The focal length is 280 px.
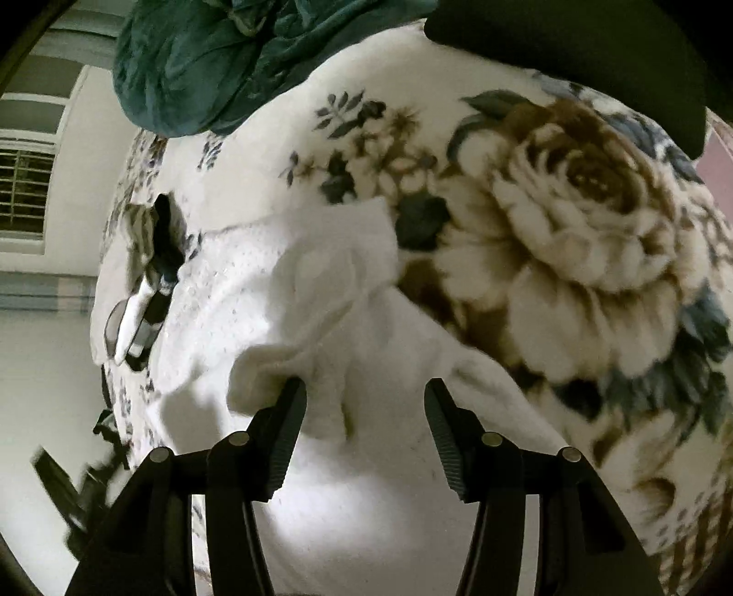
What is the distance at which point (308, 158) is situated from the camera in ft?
0.82

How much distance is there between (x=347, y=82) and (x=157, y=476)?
0.34m

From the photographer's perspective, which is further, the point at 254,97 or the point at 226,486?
the point at 254,97

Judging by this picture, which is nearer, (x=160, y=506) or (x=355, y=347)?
(x=160, y=506)

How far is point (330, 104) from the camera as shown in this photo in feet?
0.79

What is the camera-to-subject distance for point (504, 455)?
0.07 m

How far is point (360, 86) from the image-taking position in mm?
222

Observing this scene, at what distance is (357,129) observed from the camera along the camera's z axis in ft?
0.73

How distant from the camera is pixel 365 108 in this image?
21.9cm

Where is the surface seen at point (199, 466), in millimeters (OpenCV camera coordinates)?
(-51, 48, 67)

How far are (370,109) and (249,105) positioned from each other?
8.46 inches

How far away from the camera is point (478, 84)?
0.17m

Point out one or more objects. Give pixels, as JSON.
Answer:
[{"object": "flowered blanket", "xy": [573, 220]}, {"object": "teal garment", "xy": [219, 55]}]

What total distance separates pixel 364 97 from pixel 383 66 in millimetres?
47

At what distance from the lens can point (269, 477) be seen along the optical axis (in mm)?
68

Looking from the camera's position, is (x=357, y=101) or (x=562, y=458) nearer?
(x=562, y=458)

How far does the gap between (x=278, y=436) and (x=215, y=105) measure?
0.43 metres

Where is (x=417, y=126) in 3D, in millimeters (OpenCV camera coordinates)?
(41, -147, 192)
